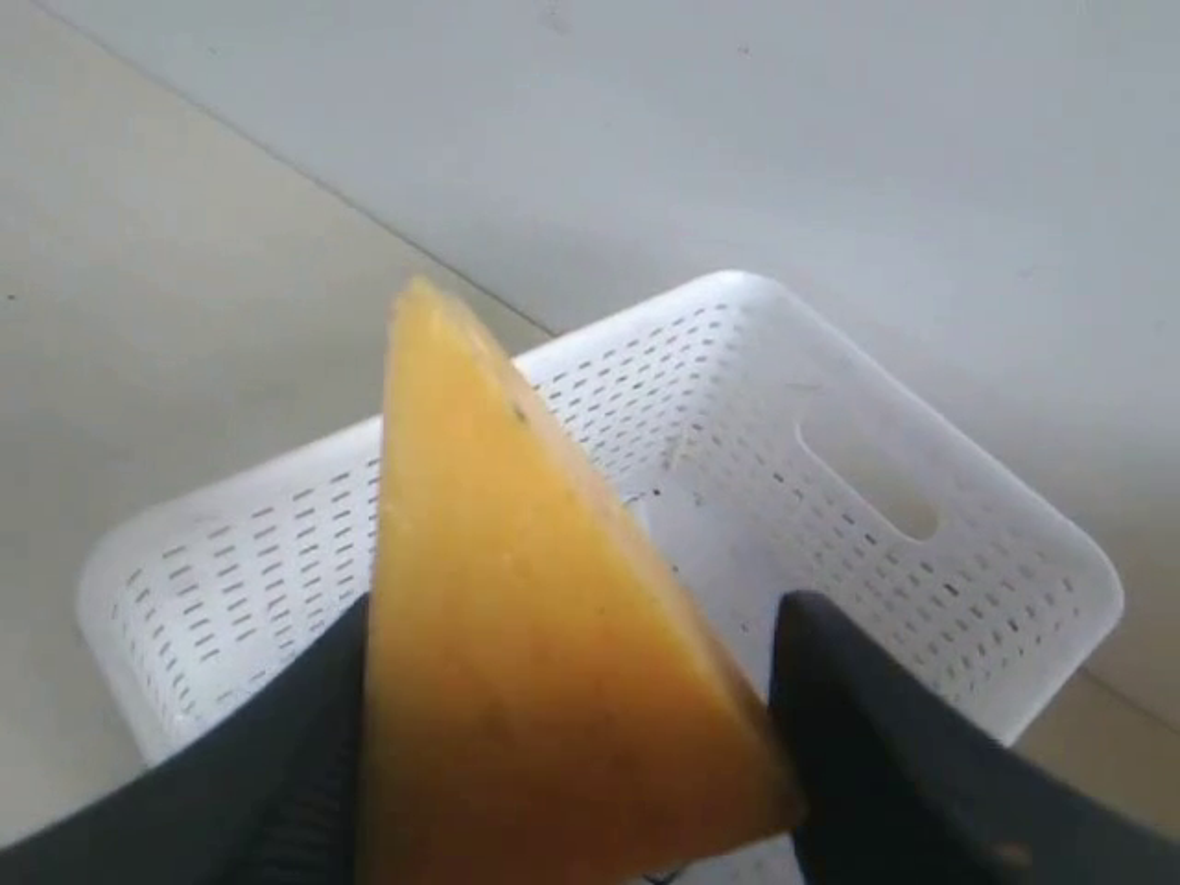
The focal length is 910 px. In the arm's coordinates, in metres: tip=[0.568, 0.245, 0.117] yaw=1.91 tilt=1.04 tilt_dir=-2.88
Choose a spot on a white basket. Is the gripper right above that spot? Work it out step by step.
White basket: pixel (686, 391)
Going straight down, the gripper lands at: (598, 662)
Offset right in the picture ≈ 0.054 m
Offset up in the picture ≈ 0.152 m
Picture right, in the arm's axes = (cos(yaw), sin(yaw)) = (cos(1.91), sin(1.91)) = (-0.333, 0.943)
Picture up, in the arm's axes = (-sin(yaw), cos(yaw)) = (-0.943, -0.333)
Move = offset right × picture right + offset up × picture up = 0.054 × (-0.333, 0.943) + 0.152 × (-0.943, -0.333) = (-0.161, 0.000) m
Target = tip + move = (0.568, 0.245) + (-0.161, 0.000) = (0.407, 0.245) m
Length of the move = √((-0.161)² + 0.000²) = 0.161 m
Lined up (within 0.02 m)? 0.161 ≥ 0.02, so no
